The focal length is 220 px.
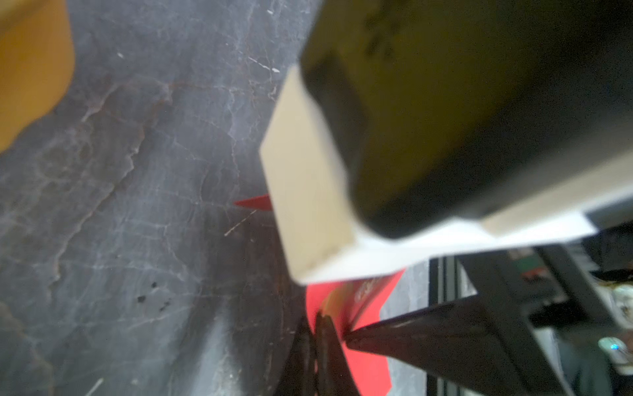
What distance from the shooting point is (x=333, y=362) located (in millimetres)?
67

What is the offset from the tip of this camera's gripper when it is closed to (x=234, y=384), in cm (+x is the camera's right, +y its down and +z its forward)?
(-4.1, 3.9, 1.8)

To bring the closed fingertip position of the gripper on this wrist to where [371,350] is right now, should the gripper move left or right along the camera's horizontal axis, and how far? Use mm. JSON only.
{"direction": "right", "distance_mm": 32}

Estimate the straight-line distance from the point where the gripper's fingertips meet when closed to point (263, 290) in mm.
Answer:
47

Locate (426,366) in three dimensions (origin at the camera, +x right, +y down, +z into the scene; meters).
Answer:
(0.053, 0.074, 0.104)

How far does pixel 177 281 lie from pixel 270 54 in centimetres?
15.3

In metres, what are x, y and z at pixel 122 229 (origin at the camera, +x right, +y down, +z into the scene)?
(-0.084, 0.013, 0.097)

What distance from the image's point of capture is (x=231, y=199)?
0.423 ft

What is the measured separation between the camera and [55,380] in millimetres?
79

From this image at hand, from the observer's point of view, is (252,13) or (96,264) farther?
(252,13)

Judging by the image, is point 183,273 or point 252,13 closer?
point 183,273

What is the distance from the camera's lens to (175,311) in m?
0.104

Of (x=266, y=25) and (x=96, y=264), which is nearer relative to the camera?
(x=96, y=264)

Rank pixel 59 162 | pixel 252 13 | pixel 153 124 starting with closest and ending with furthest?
1. pixel 59 162
2. pixel 153 124
3. pixel 252 13

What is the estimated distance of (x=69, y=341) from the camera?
83 mm

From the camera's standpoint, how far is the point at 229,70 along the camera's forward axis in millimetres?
142

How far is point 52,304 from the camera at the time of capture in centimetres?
8.2

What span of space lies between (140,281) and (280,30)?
18.3 cm

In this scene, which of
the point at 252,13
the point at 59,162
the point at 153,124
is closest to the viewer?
the point at 59,162

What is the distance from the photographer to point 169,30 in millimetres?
124

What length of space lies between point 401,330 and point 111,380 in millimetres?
129

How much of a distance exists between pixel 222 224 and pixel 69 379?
0.246 feet

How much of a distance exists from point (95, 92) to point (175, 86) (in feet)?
0.111

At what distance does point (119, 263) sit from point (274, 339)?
0.285 ft

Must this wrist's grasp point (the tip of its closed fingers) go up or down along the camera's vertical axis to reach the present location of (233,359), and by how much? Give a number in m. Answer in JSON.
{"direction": "down", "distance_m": 0.028}

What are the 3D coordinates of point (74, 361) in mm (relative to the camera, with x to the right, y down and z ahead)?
(-90, 57, 82)

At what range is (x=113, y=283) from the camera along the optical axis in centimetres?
9.2
